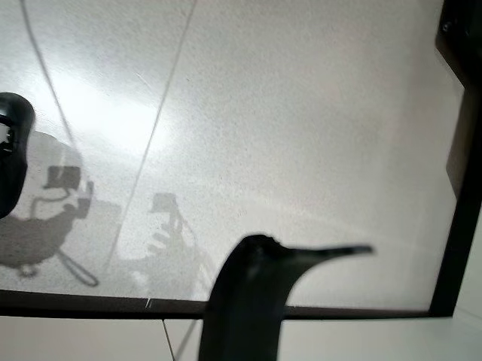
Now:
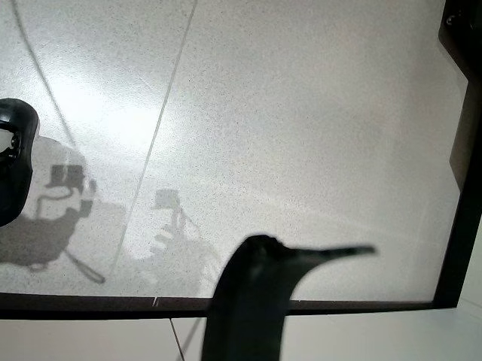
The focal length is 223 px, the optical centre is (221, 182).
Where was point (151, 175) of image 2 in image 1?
[148, 174]
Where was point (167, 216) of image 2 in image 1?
[163, 215]
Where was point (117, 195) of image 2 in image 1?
[112, 193]
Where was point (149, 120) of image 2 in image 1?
[147, 118]
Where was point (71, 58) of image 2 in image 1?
[69, 54]
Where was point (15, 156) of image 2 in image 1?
[10, 150]
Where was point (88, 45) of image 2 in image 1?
[87, 42]
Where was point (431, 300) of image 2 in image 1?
[427, 309]
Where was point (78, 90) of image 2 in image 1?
[76, 86]
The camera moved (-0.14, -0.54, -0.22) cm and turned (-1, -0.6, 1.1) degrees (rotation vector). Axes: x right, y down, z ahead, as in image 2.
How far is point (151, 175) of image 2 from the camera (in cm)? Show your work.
Match in image 1: (148, 174)
Lens distortion: small
With the camera's turn undone = (148, 174) rotated by (1, 0.6, -1.1) degrees = (150, 172)
Shift in y = 172 - 175 = -3 px, too small to triangulate
Estimated depth ≈ 30.6 cm
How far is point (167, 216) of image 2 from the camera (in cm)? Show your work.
Match in image 1: (163, 215)
Lens distortion: small
With the camera's turn undone = (163, 215) rotated by (1, 0.6, -1.1) degrees = (166, 212)
Shift in y = 212 - 216 = -4 px, too small to triangulate
Estimated depth ≈ 31.7 cm
